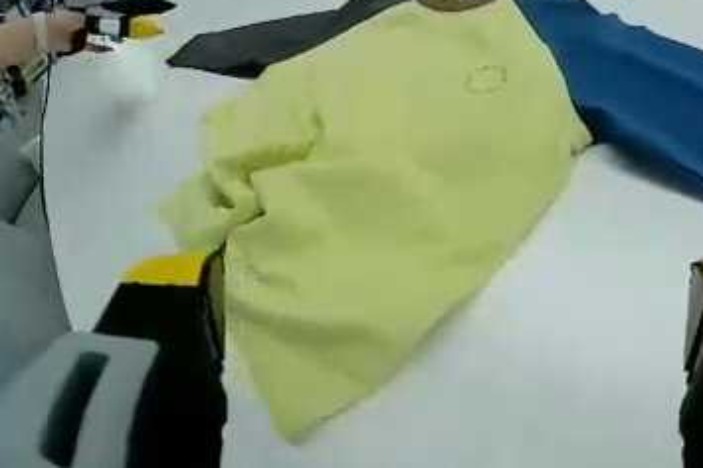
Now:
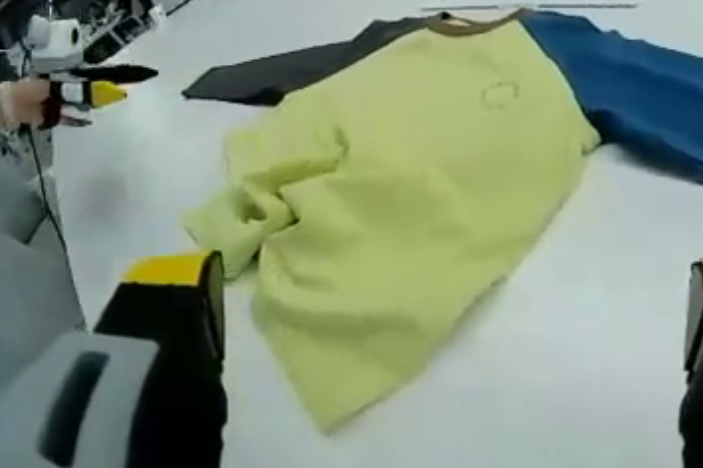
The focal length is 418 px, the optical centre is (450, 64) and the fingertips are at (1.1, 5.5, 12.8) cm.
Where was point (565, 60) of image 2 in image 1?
[559, 45]
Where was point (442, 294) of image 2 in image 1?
[412, 303]
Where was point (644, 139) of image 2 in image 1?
[638, 144]
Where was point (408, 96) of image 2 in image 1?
[391, 75]
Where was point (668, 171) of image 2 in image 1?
[662, 182]
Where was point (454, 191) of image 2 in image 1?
[432, 187]
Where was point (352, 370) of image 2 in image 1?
[316, 377]
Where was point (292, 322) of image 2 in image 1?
[256, 321]
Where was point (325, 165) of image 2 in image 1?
[301, 151]
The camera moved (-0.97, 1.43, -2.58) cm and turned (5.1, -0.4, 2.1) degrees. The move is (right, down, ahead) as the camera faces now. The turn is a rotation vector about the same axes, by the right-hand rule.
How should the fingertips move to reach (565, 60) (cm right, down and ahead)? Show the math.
Same point in image 1: (559, 45)
Lens distortion: small
Without the rotation = (559, 45) rotated by (-5.1, 0.4, -2.1) degrees = (562, 78)
Parallax in y = 78 - 60 = 18 px
Pixels from centre = 78 - 64 = 14 px
Depth = (focal length × move down - pixels from centre × move ahead) / parallax = (418 × 1.43 - 14 × (-2.58)) / 18 = (597.74 - (-36.12)) / 18 = 633.86 / 18 = 35.2 cm
Right of the camera ≈ 9.9 cm
Down from the camera ≈ -0.3 cm
Offset = (right, down, depth) - fingertips = (9.9, -0.3, 35.2) - (1.1, 5.5, 12.8) = (8.8, -5.8, 22.4) cm
Is that point where the fingertips would close? no
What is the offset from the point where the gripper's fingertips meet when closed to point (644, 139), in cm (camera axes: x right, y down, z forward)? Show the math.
Same point in image 1: (638, 144)
Lens distortion: significant, but it mostly cancels in the depth
Without the rotation = (638, 144) rotated by (-5.1, 0.4, -2.1) degrees = (649, 176)
Parallax in y = 176 - 139 = 37 px
Pixels from centre = 176 - 64 = 112 px
Depth = (focal length × move down - pixels from centre × move ahead) / parallax = (418 × 1.43 - 112 × (-2.58)) / 37 = (597.74 - (-288.96)) / 37 = 886.7 / 37 = 24.0 cm
Right of the camera ≈ 12.2 cm
Down from the camera ≈ 4.7 cm
Offset = (right, down, depth) - fingertips = (12.2, 4.7, 24.0) - (1.1, 5.5, 12.8) = (11.1, -0.8, 11.2) cm
Is that point where the fingertips would close? no
